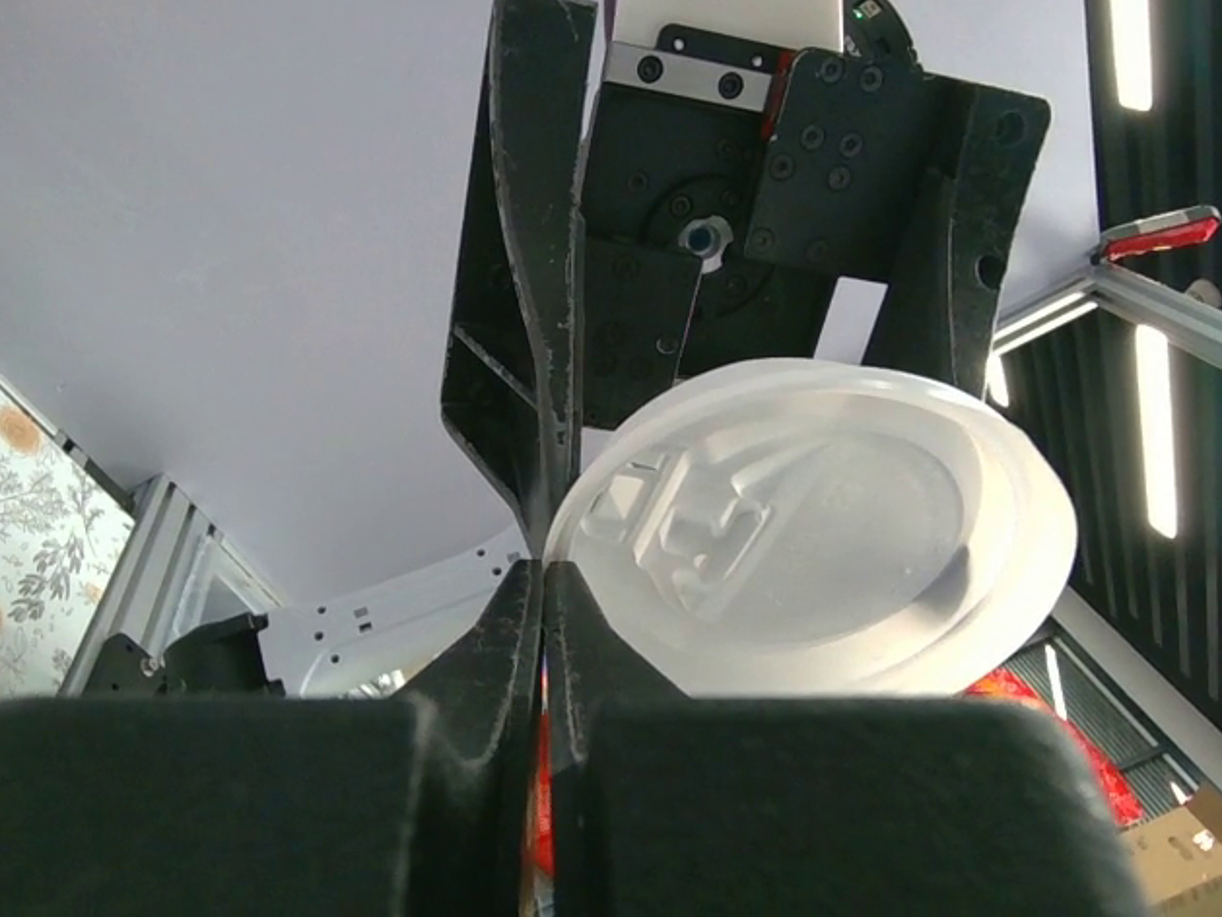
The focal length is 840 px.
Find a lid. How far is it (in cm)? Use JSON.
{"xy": [814, 527], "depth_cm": 16.8}
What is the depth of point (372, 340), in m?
0.778
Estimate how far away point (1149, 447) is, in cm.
321.2
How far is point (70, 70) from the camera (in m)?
0.620
